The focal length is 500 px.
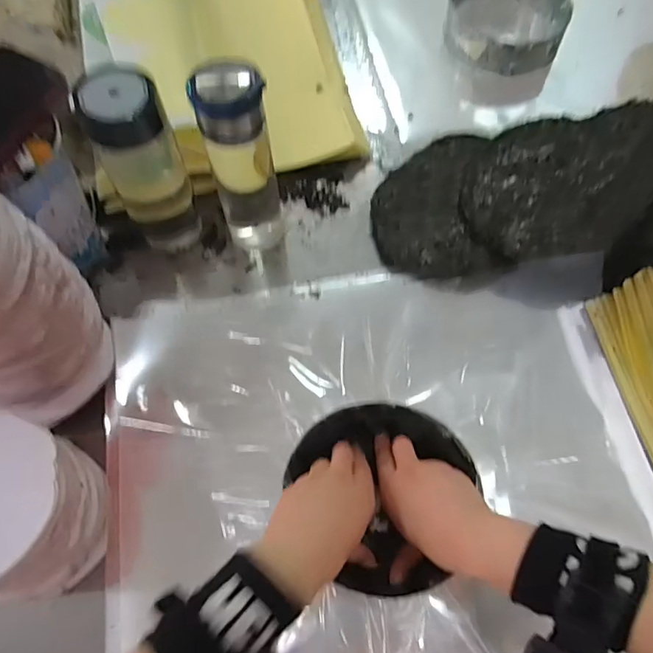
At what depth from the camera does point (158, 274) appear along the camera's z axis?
63.2 centimetres

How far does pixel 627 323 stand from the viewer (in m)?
0.541

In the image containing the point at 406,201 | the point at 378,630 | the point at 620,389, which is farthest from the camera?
the point at 406,201

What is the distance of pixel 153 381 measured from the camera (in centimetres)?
53.2

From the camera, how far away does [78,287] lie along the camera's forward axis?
0.509 metres

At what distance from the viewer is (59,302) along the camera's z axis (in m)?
0.469

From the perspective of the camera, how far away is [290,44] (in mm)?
783

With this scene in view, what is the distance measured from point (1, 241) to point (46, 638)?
13.78 inches

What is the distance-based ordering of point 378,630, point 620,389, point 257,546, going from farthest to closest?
point 620,389 > point 378,630 > point 257,546

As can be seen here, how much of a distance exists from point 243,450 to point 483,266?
13.18 inches

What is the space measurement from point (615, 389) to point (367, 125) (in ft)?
1.584

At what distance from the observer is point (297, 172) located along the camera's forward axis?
699mm

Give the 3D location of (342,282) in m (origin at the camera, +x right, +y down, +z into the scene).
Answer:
(0.021, -0.049, 0.605)

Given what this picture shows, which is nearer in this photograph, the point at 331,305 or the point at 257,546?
the point at 257,546

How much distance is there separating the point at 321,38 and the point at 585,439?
67.4 centimetres

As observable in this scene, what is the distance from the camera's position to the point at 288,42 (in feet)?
2.575

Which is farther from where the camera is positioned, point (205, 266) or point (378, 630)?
point (205, 266)

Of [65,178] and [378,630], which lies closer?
[378,630]

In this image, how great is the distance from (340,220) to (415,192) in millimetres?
99

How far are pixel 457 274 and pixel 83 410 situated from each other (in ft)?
1.409

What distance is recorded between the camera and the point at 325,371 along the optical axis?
0.486 metres

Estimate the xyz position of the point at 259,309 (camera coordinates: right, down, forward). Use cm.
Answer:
(-7.5, -1.6, 58.5)

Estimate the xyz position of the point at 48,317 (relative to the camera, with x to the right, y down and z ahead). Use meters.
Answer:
(-0.237, -0.005, 0.446)
